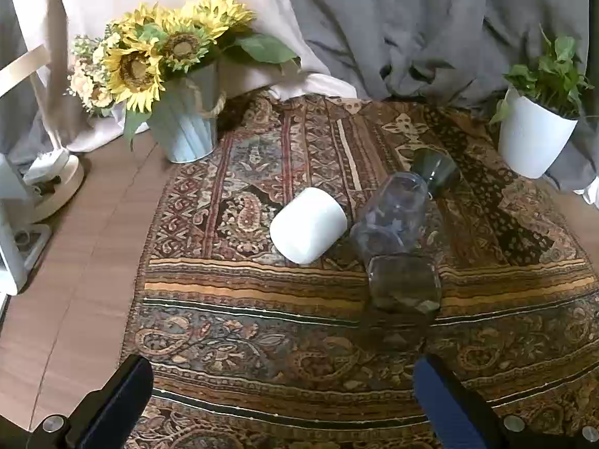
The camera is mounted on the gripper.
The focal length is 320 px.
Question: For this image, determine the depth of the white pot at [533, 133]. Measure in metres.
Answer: The white pot at [533, 133] sits 0.367 m from the camera.

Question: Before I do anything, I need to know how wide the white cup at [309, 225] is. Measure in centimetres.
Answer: To grasp the white cup at [309, 225], the gripper must open about 8.3 cm.

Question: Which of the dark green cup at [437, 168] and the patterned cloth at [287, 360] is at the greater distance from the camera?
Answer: Ranking the dark green cup at [437, 168] and the patterned cloth at [287, 360] by depth, the farther comes out as the dark green cup.

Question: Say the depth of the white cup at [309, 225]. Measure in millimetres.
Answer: The camera sees the white cup at [309, 225] at a depth of 326 mm.

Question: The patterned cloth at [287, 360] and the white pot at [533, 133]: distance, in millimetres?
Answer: The 3D distance between the patterned cloth at [287, 360] and the white pot at [533, 133] comes to 516 mm.

